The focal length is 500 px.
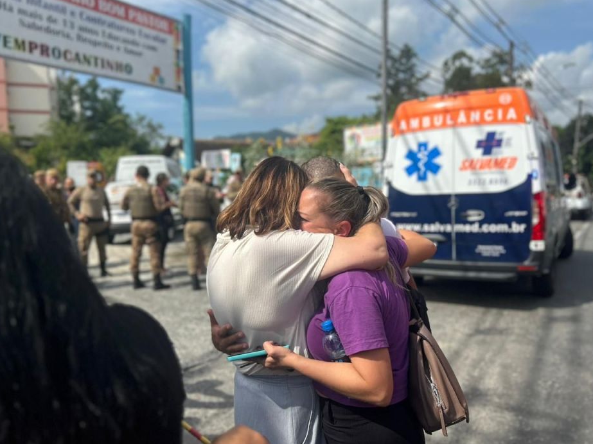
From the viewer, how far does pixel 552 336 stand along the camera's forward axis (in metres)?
5.07

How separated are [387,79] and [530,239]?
32.4ft

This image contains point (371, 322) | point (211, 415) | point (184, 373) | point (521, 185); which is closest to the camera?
point (371, 322)

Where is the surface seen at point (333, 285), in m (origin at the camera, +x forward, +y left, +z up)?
(1.51, -0.11, -0.19)

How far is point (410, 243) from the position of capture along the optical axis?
7.09 ft

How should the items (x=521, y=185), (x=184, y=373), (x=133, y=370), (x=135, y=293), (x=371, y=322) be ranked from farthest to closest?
(x=135, y=293) > (x=521, y=185) > (x=184, y=373) > (x=371, y=322) > (x=133, y=370)

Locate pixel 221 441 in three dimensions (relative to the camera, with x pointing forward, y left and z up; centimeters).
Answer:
(89, 13, -39)

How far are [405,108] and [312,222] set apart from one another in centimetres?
520

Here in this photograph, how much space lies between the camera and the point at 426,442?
122 inches

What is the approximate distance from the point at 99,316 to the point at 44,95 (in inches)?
1906

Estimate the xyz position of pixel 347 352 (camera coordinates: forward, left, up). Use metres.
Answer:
(1.45, -0.15, -0.38)

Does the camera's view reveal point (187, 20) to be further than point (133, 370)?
Yes

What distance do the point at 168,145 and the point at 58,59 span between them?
1902cm

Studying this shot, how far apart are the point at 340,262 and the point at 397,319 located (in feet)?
0.89

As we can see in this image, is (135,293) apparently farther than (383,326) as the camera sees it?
Yes

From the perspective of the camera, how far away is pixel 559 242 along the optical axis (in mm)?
8032

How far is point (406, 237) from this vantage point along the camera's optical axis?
88.7 inches

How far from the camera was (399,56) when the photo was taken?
131ft

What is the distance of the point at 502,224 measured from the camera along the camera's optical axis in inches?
228

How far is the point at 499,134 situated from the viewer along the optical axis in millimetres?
5850

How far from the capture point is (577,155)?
1801 inches

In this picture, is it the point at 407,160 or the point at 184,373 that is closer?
the point at 184,373

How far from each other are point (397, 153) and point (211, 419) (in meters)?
4.27
